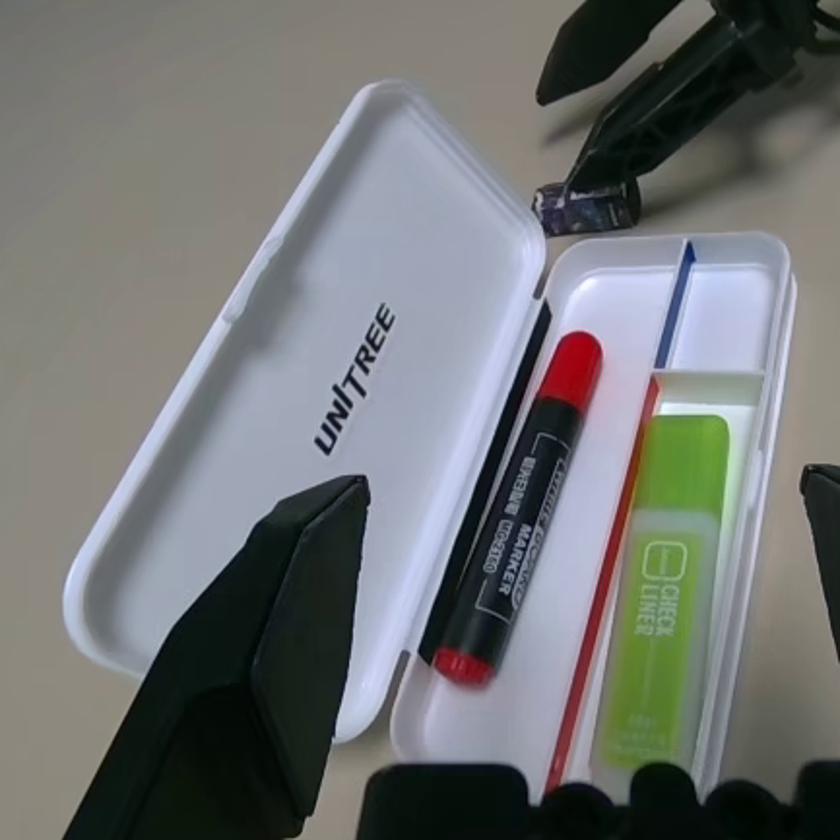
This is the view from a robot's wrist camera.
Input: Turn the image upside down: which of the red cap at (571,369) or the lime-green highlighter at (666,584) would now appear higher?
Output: the lime-green highlighter
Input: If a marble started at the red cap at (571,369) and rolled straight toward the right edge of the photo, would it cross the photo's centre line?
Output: no
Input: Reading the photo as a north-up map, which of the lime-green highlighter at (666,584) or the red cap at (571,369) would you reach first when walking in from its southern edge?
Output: the lime-green highlighter
